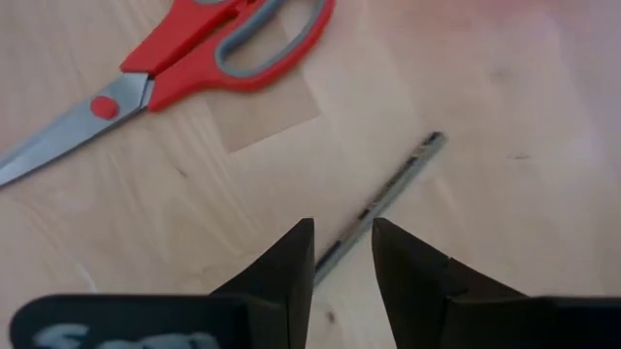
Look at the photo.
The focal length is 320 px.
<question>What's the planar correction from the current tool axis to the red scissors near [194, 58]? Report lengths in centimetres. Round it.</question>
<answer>It's 6 cm to the left and 6 cm up.</answer>
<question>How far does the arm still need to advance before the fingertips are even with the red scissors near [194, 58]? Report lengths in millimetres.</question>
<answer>Something like 50 mm.</answer>
